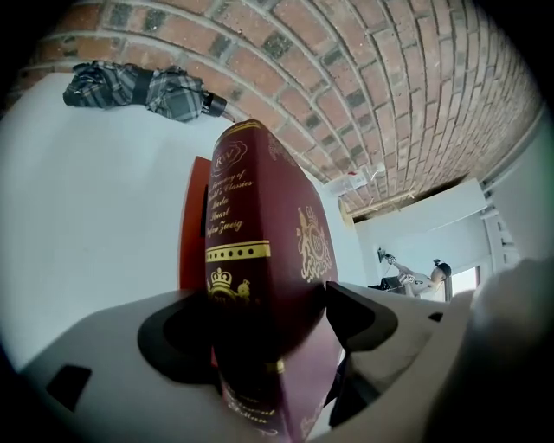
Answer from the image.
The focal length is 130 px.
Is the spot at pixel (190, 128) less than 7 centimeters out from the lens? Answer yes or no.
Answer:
no
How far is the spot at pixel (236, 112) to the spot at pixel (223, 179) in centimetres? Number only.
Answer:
24.1
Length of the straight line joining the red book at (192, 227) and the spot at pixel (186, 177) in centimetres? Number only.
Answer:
7.8
